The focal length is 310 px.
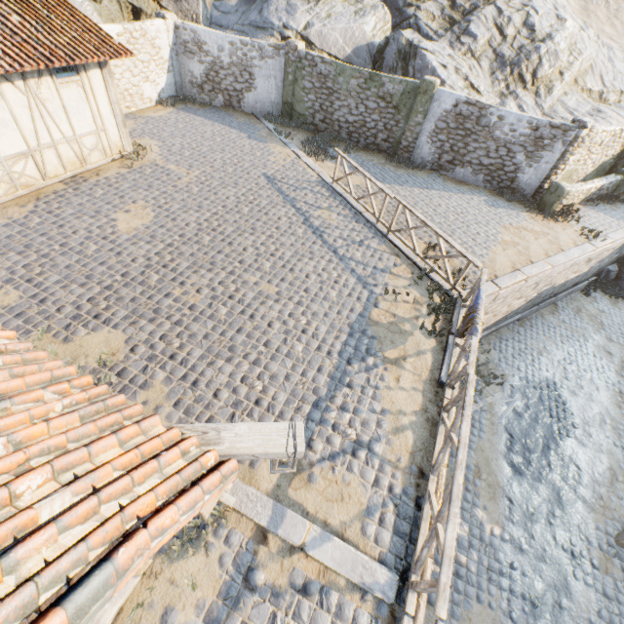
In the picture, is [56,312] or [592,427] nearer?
[56,312]

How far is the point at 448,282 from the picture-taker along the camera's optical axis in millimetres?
8867

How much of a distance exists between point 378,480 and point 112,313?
6.36 meters

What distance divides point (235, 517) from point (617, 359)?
16.0 m

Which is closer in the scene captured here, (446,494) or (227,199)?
(446,494)

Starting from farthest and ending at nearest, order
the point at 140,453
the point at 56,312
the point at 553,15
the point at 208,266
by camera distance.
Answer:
1. the point at 553,15
2. the point at 208,266
3. the point at 56,312
4. the point at 140,453

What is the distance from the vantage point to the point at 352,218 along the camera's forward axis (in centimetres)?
1084

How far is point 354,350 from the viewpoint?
23.2 feet

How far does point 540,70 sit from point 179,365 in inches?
904

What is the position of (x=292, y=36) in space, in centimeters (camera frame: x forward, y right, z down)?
(1477, -95, -1304)

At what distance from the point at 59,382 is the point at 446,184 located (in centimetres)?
1522

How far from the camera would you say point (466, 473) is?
350 inches

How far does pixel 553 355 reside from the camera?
12453 millimetres

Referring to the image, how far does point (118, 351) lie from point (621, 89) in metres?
30.3

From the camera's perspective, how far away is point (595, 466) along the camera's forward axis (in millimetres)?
9578

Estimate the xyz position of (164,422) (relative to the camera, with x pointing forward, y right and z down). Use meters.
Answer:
(5.45, -2.58, 1.93)

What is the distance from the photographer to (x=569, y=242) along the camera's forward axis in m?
12.0

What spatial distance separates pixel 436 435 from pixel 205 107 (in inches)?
709

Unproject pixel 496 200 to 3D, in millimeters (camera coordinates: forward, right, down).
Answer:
(13547, 8022, -4847)

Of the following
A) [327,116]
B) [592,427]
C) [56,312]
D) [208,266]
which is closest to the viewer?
[56,312]

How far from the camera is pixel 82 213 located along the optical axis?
8930 millimetres

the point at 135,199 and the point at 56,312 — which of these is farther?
the point at 135,199

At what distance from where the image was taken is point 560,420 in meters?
10.5
